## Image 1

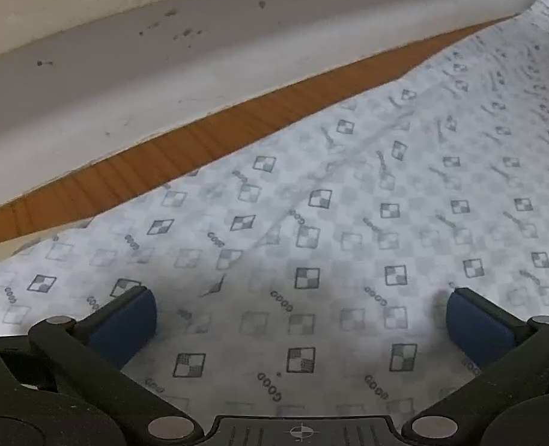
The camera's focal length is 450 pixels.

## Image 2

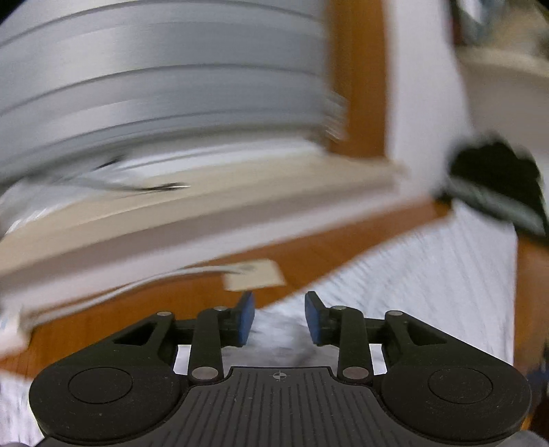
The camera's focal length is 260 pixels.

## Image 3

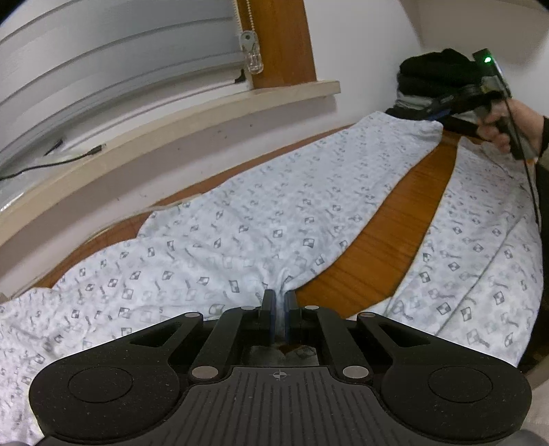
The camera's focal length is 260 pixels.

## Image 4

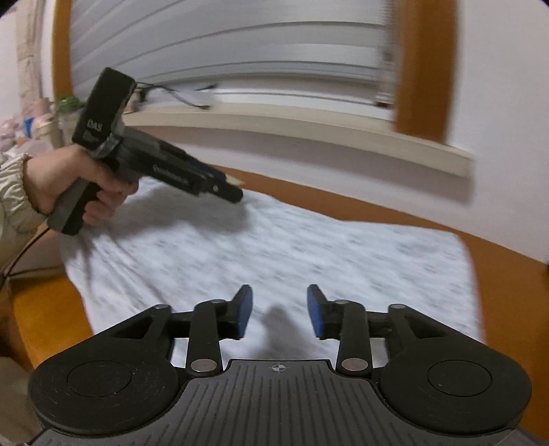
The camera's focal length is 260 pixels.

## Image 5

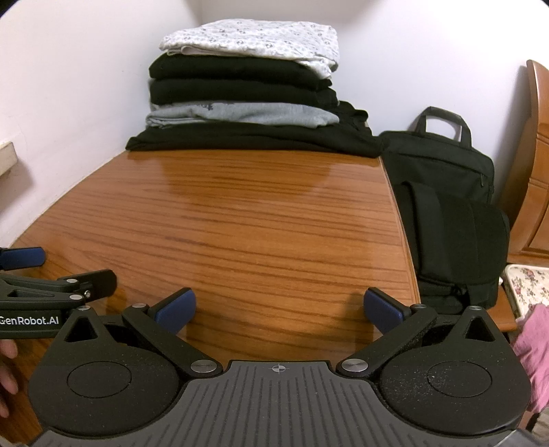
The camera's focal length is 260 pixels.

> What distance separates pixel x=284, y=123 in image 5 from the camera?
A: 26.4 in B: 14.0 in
B
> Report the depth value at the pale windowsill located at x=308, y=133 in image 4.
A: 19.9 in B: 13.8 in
B
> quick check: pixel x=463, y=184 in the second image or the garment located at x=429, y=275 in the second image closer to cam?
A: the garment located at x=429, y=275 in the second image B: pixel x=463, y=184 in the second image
A
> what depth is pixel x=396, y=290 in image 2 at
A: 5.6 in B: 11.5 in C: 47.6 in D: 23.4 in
B
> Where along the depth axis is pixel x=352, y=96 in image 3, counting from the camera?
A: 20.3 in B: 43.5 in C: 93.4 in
A
